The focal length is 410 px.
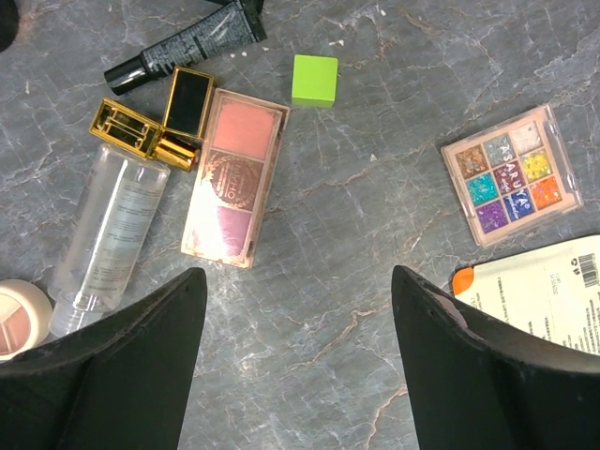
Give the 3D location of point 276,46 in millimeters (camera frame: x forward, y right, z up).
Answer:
(251, -15, 111)

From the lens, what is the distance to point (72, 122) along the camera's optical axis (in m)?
0.25

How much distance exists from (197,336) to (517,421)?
0.329 ft

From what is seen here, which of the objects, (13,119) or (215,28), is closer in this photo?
(215,28)

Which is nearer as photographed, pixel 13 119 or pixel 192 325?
pixel 192 325

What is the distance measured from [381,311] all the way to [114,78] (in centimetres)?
22.2

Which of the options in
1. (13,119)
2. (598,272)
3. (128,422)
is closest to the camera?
(128,422)

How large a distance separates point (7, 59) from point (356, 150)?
0.22 meters

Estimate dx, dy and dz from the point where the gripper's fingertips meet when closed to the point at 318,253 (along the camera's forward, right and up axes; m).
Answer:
(0.120, 0.013, 0.000)

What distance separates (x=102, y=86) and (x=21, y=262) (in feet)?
0.42

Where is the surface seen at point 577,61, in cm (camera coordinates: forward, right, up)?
(25.7, 17.9, 10.5)

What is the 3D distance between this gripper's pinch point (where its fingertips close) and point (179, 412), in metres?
0.06

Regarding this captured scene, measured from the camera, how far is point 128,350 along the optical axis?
0.08 meters

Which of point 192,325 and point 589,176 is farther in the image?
point 589,176

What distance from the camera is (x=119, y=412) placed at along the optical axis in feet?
0.26

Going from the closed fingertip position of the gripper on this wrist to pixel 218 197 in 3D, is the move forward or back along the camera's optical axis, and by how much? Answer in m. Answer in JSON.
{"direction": "forward", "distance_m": 0.104}

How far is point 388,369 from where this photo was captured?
0.28 metres

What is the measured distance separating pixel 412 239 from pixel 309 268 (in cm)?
7.1

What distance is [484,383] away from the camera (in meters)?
0.07

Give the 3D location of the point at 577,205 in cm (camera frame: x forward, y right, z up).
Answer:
(25.9, 17.9, 1.2)

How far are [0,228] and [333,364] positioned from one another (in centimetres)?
23.8

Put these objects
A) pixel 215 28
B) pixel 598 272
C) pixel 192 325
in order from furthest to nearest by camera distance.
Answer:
pixel 598 272 > pixel 215 28 > pixel 192 325

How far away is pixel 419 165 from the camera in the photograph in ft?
0.86

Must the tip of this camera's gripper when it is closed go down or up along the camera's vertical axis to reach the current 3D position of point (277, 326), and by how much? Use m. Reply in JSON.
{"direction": "down", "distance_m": 0.050}

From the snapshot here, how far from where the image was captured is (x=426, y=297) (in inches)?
4.30

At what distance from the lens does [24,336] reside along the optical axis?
256mm

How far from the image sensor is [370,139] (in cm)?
26.0
